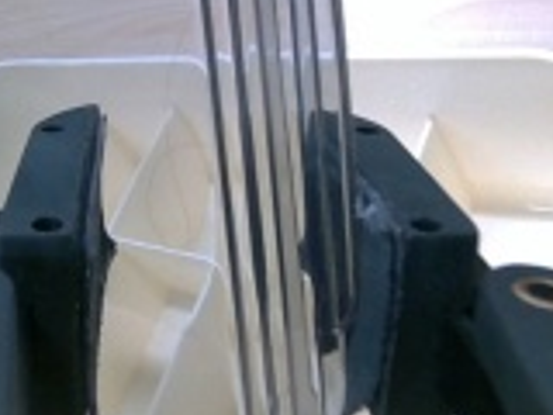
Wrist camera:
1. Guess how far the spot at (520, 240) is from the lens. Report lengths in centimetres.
27.1 centimetres
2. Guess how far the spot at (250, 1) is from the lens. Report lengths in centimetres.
8.0 centimetres
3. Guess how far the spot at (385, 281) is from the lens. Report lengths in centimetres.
8.2 centimetres
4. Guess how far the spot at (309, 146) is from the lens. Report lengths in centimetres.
8.6 centimetres
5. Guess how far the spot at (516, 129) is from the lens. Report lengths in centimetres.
23.9 centimetres
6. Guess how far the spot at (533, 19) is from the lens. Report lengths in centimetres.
31.4 centimetres
